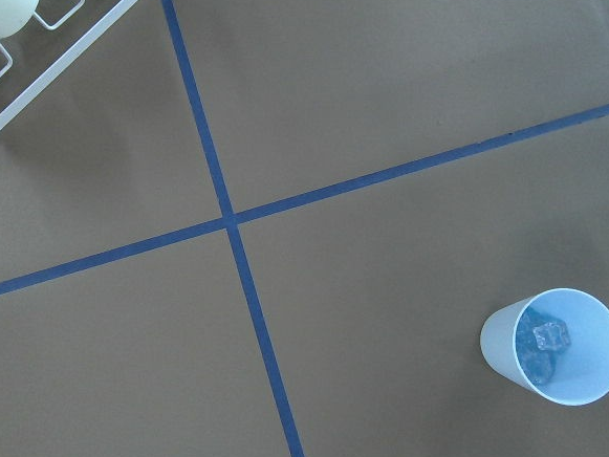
Estimate the camera's range to the upright blue cup seen at <553, 346>. [cm] Roughly is fine. -> I'd estimate 39 cm.
Depth to the spot at <150, 375>, please. [cm] Roughly is fine. -> About 39 cm.
From where this photo was taken, how far away is the spot at <38, 150>? [cm] Roughly is fine. -> Its depth is about 43 cm.
